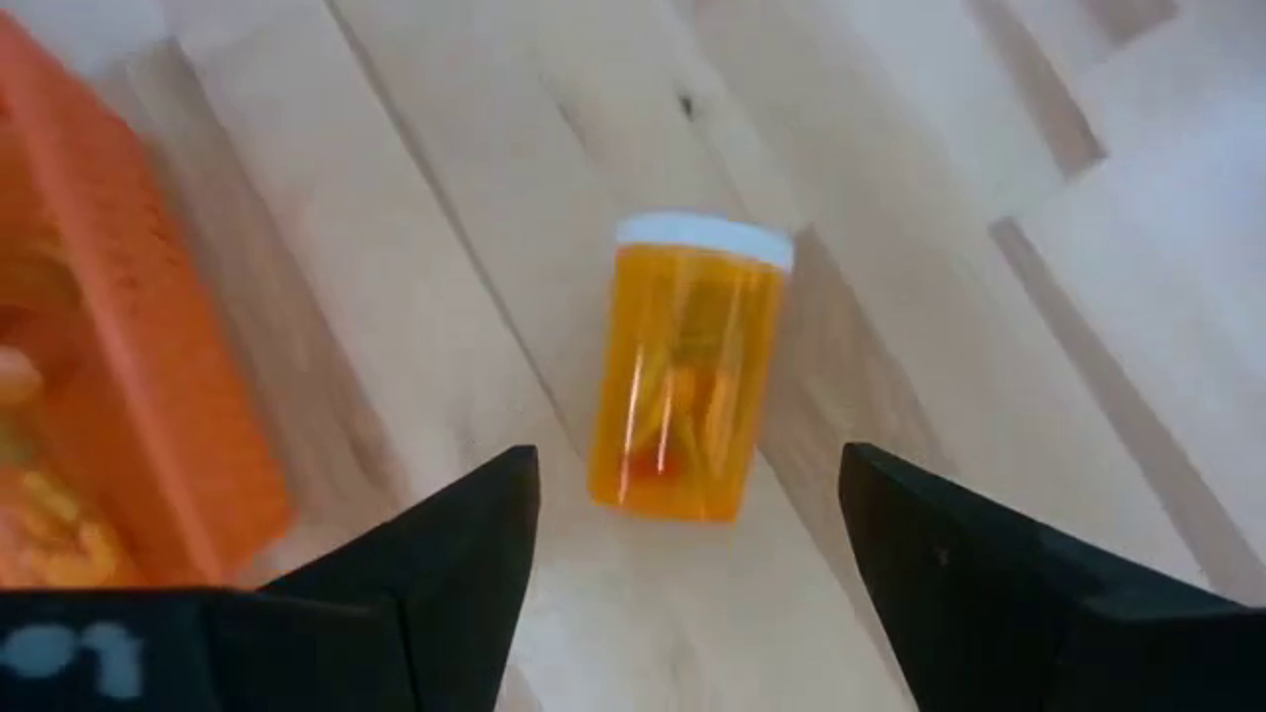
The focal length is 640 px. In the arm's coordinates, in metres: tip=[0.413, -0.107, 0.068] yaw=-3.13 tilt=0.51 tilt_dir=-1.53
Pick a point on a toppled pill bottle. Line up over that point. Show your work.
Toppled pill bottle: at (689, 370)
Spot straight below the gripper: (683, 471)
Error right in the picture ≈ 0.001 m
Error up in the picture ≈ 0.024 m
Picture right, in the arm's axes = (cos(yaw), sin(yaw)) = (cos(-3.13), sin(-3.13)) = (-1.000, -0.012)
Picture up, in the arm's axes = (-sin(yaw), cos(yaw)) = (0.012, -1.000)
Move = error right * picture right + error up * picture up = 0.001 * (-1.000, -0.012) + 0.024 * (0.012, -1.000) = (-0.001, -0.024) m
New position = tip + move = (0.413, -0.107) + (-0.001, -0.024) = (0.412, -0.131) m
Length of the move = sqrt((-0.001)^2 + (-0.024)^2) = 0.024 m
Lined up before the move (within 0.02 m)? 0.024 >= 0.02, so no
